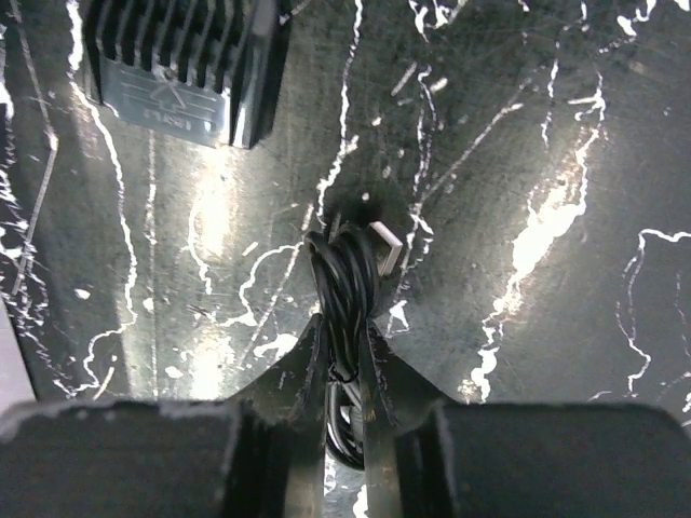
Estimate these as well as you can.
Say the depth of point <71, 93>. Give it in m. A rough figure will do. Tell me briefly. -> The camera is separated from point <71, 93> by 0.12 m.
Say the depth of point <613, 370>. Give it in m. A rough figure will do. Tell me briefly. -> The camera is separated from point <613, 370> by 0.16 m.
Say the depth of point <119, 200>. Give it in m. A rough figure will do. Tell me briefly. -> The camera is separated from point <119, 200> by 0.14 m.
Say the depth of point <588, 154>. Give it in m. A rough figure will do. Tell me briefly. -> The camera is separated from point <588, 154> by 0.12 m.
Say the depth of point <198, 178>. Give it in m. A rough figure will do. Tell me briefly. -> The camera is separated from point <198, 178> by 0.13 m.
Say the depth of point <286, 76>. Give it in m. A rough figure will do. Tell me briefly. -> The camera is separated from point <286, 76> by 0.12 m.
